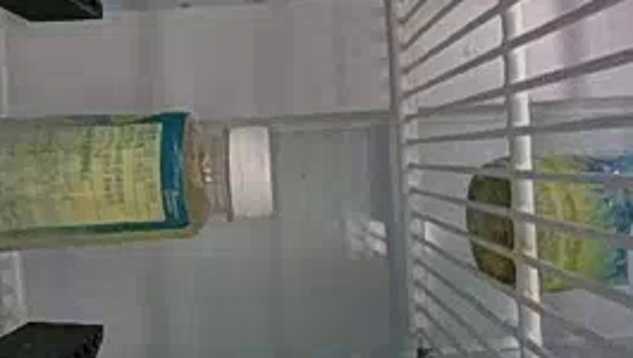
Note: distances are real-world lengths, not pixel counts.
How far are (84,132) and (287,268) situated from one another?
0.216 metres

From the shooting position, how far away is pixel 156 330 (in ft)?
1.234

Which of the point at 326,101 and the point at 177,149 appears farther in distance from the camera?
the point at 326,101

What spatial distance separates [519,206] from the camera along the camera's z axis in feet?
0.699

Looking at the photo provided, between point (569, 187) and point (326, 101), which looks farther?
point (326, 101)

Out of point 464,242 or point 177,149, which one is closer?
point 177,149

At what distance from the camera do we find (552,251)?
0.721ft

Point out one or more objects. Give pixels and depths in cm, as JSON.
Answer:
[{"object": "bottle", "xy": [15, 182], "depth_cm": 19.1}]

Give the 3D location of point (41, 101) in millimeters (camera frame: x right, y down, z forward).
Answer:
(-195, -55, 357)

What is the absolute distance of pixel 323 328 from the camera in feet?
1.269

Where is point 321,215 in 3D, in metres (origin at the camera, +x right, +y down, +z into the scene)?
(0.003, 0.027, 0.388)

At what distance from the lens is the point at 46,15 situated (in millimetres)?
171

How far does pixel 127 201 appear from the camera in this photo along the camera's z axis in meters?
0.193

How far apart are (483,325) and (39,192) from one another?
1.076 feet

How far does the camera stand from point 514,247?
0.227 metres

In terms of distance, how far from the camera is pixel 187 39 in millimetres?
366

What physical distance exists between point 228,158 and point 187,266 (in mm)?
197

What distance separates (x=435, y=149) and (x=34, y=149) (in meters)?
0.289
